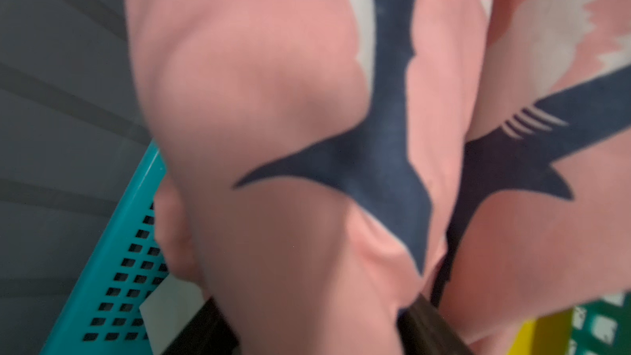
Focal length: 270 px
Input: Quick one: in the hand's frame, is the cloth seen at <326, 63> up or down from the tool line, and how far, in mm? Just the number. Count down as positive.
Output: -78
Input: How far across, left or right, is the cloth seen at <326, 63> from the jaws, in mm? Just the number. Positive means right.
Output: 3
Input: what is distance of the cloth seen at <326, 63> to the camera
In mm, please. Just the number.
Output: 56
